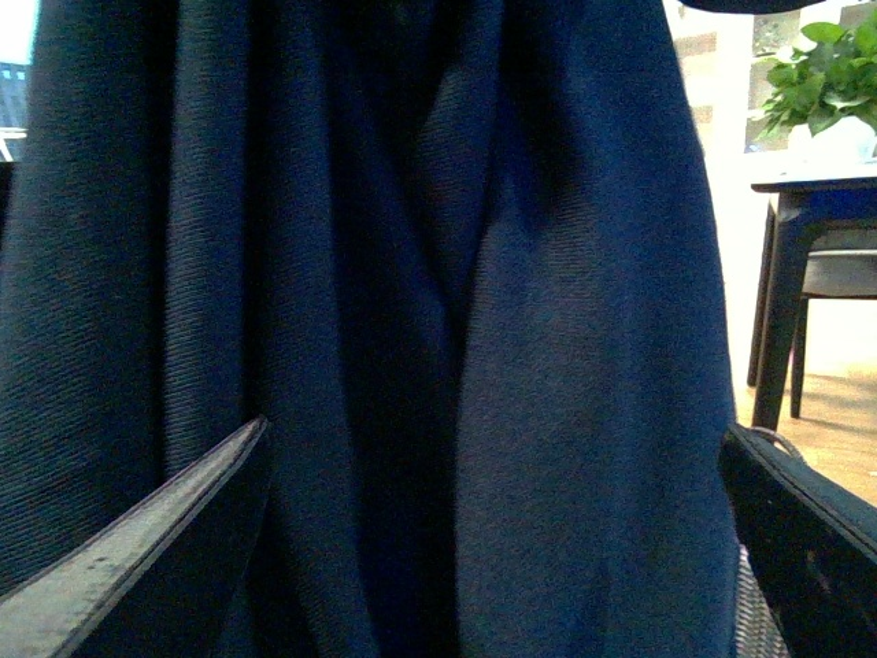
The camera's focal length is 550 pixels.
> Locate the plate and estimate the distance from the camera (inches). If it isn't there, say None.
None
> At which pixel can you see the hanging fabric, and how far away, in inches? If it isn't there, say None.
(413, 303), 5.0 inches
